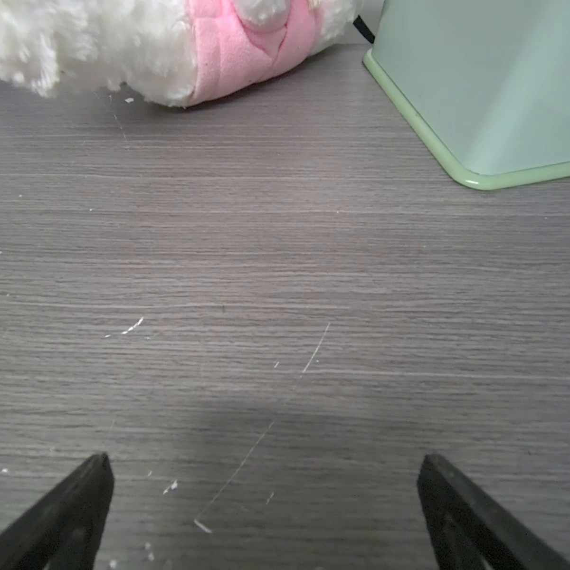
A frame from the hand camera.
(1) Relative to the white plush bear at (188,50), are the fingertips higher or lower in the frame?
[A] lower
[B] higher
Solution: A
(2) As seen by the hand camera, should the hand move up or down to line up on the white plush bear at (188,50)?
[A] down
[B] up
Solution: B
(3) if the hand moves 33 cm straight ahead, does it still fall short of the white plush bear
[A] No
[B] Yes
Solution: A
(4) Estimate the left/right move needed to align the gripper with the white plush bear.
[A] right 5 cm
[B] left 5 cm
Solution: B
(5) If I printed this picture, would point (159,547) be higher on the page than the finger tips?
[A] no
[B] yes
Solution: A
